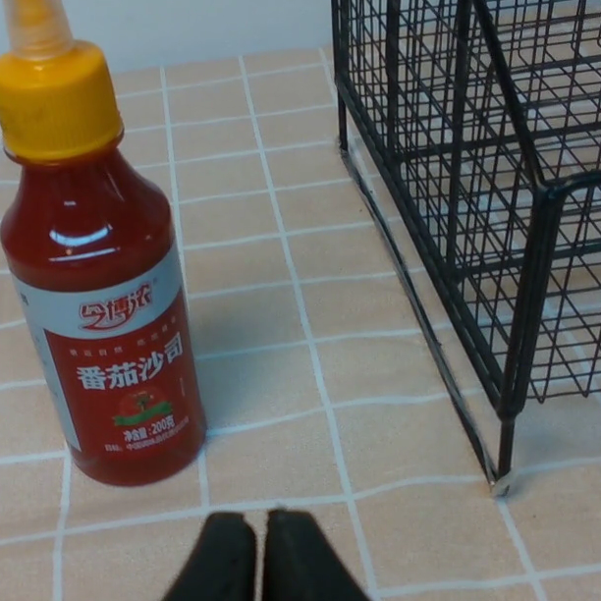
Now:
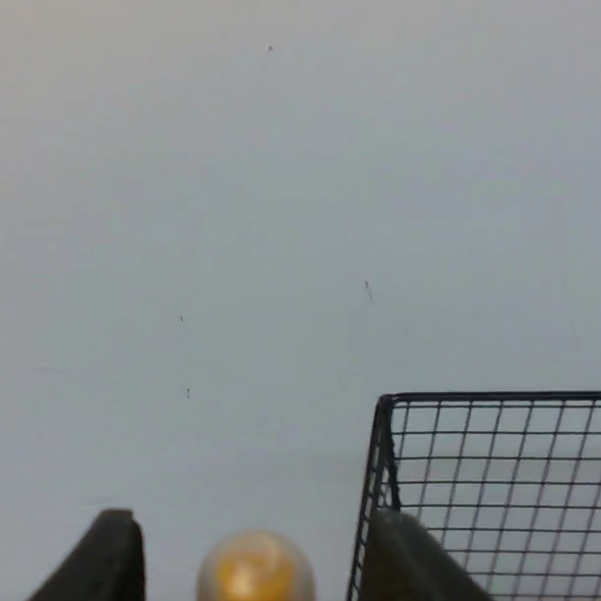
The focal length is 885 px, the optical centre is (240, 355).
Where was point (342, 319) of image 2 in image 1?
out of view
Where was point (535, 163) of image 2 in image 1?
out of view
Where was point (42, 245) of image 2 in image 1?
out of view
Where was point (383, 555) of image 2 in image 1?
on the gripper
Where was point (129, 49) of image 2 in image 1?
out of view
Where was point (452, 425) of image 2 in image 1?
out of view
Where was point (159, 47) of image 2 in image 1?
out of view
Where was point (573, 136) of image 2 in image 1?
out of view
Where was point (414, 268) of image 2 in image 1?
out of view
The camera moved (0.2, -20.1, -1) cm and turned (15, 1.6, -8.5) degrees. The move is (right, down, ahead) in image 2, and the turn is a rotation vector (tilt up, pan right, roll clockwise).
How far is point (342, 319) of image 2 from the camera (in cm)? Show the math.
In image 1: out of view, so can't triangulate
Depth: about 47.1 cm
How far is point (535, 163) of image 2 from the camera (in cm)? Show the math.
In image 1: out of view, so can't triangulate
Depth: about 43.6 cm
